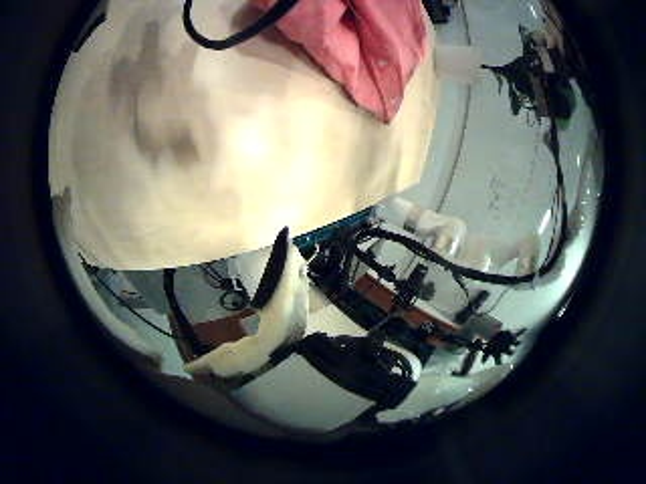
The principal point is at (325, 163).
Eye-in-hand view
### Determine whether the spot at (412, 57) is positioned farther from the camera than the spot at (386, 162). Yes or no?
No

### Let me know the depth of the spot at (299, 166). Roughly is fine.
About 21 centimetres

### What's nearer the camera in this picture, the spot at (416, 182) or the spot at (281, 43)?
The spot at (281, 43)

### Please report the distance between the lens and the spot at (231, 160). Roughly is fine.
About 14 centimetres

